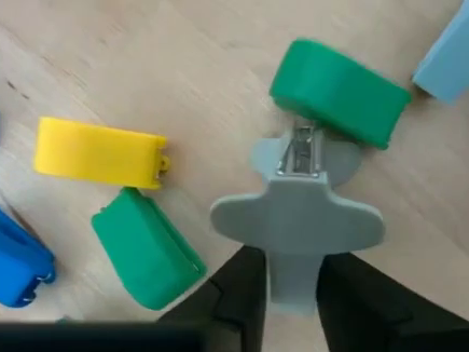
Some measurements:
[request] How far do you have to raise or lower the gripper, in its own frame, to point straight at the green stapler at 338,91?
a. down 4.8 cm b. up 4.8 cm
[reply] b
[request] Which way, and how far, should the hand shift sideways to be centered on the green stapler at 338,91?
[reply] right 1.1 cm
